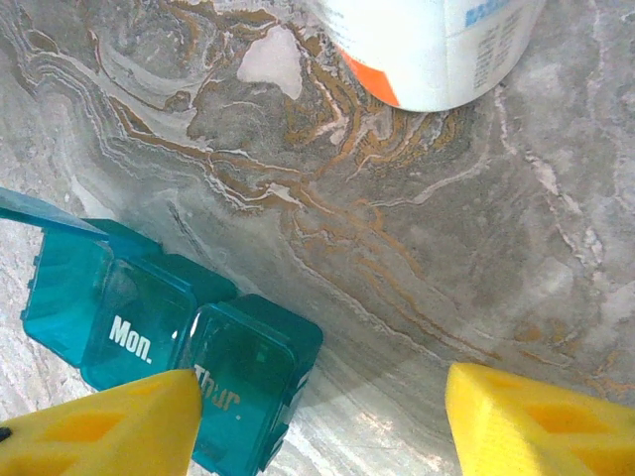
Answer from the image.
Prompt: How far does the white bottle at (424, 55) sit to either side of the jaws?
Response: It's 1.6 cm right.

